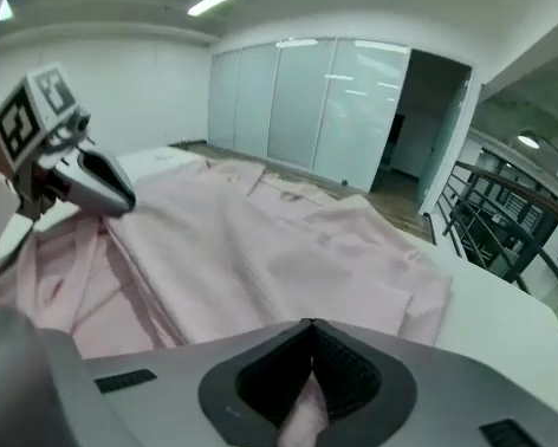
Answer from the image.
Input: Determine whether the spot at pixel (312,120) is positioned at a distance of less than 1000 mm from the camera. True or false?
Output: false
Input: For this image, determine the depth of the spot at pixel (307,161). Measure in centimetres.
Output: roughly 302.6 cm
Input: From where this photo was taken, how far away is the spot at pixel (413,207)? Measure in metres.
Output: roughly 2.258 m
